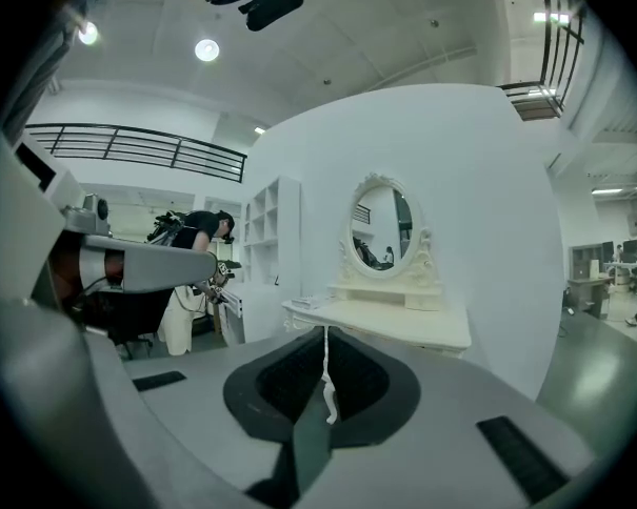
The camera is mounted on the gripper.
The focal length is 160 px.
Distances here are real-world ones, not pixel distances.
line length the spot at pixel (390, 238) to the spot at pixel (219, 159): 385.9 cm.
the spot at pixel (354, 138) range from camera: 111.6 cm.
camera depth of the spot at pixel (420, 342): 40.8 cm.
